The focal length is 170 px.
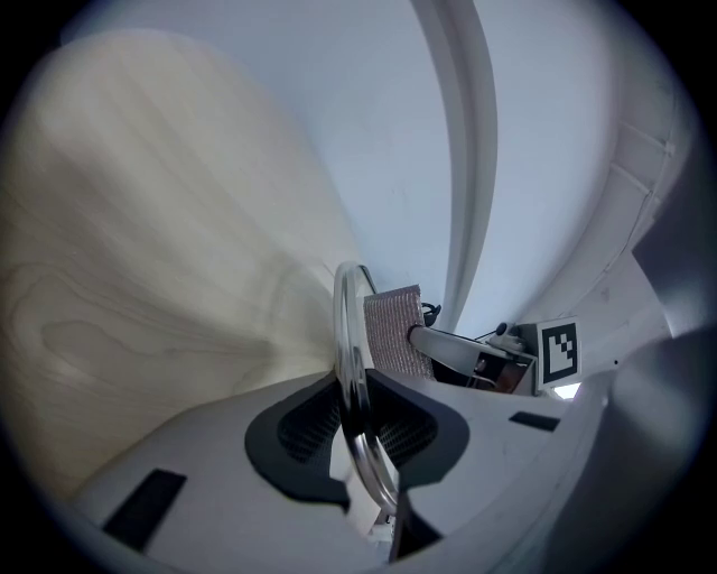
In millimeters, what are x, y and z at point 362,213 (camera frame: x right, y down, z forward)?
(26, -376, 847)

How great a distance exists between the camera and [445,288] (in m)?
1.492

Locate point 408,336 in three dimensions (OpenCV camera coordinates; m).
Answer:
(0.058, 0.059, 0.183)

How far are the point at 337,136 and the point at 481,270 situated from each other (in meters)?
1.243

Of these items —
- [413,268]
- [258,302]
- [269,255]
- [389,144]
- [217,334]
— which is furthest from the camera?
[413,268]

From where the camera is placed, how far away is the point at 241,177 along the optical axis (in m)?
0.134

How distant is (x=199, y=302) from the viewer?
0.075 m

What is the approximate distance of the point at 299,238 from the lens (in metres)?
0.230

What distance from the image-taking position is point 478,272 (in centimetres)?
110.7

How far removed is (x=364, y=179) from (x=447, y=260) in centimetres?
87.7

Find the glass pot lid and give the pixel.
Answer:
[350,326]

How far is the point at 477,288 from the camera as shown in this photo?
127.4cm

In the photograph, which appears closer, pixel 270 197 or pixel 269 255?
pixel 269 255

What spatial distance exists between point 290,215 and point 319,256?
86 millimetres

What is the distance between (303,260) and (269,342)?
128mm

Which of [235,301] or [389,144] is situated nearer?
[235,301]

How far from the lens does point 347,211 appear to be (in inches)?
32.56

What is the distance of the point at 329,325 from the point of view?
0.777 ft
